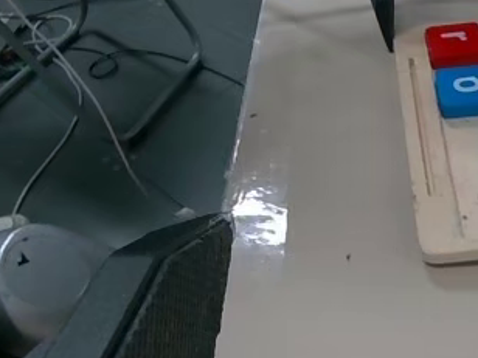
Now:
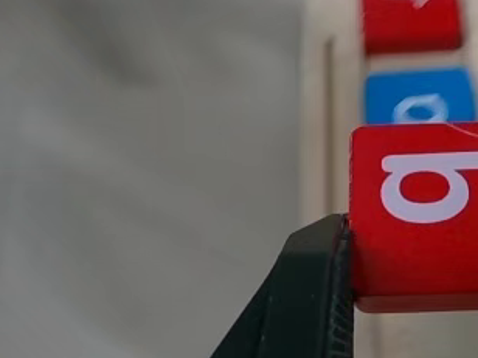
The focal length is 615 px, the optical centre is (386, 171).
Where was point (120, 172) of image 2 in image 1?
[347, 132]
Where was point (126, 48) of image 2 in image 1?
[343, 73]
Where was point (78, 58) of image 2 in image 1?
[313, 75]
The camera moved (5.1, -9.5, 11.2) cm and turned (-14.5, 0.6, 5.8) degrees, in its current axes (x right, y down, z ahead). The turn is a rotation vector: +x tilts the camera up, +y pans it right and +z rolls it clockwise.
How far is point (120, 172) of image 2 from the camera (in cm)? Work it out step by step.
Same point in image 1: (347, 132)
Lens distortion: small
Without the rotation = (347, 132) rotated by (14.5, -0.6, -5.8) degrees = (326, -25)
Shift in x = 326 - 120 = 206 px
Pixels from centre = 326 - 386 = -60 px
Depth = (focal length * move right - pixels from centre * move ahead) / shift = (615 * 5.1 - (-60) * 11.2) / 206 = (3136.5 - (-672)) / 206 = 3808.5 / 206 = 18.5 cm
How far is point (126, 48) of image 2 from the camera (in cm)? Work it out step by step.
Same point in image 1: (343, 73)
Lens distortion: small
Without the rotation = (343, 73) rotated by (14.5, -0.6, -5.8) degrees = (314, -91)
Shift in x = 314 - 126 = 188 px
Pixels from centre = 314 - 386 = -72 px
Depth = (focal length * move right - pixels from centre * move ahead) / shift = (615 * 5.1 - (-72) * 11.2) / 188 = (3136.5 - (-806.4)) / 188 = 3942.9 / 188 = 21.0 cm
